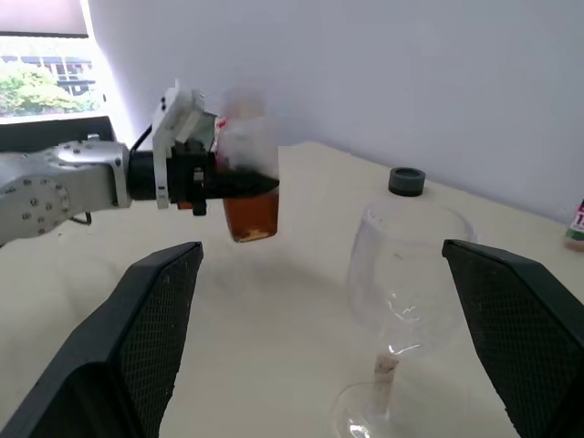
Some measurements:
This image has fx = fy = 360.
**Compute the norm of the vector from point [376, 179] to point [473, 300]. I need it in cm.**
63.4 cm.

**Compute the norm of the vector from point [476, 333] to point [71, 338]. I need it in cm.**
8.7 cm.

**Compute the norm of the vector from point [388, 185] to point [141, 312]. I need it in cm.**
64.3 cm.

**Tell me how far into the scene point [71, 338] sits, measured from the camera. I need it in cm.**
6.0 cm.

